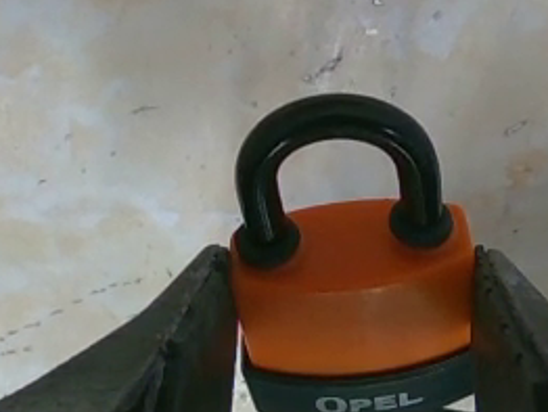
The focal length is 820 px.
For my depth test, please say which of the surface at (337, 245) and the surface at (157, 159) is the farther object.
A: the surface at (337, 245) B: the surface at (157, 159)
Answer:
B
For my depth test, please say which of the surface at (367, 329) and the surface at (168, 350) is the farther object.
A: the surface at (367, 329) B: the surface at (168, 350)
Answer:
A
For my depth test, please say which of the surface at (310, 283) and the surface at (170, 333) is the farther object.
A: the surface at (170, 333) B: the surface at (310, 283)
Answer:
B
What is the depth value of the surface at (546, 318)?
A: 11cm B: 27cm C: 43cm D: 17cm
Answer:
A
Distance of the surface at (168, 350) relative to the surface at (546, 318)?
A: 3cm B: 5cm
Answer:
B
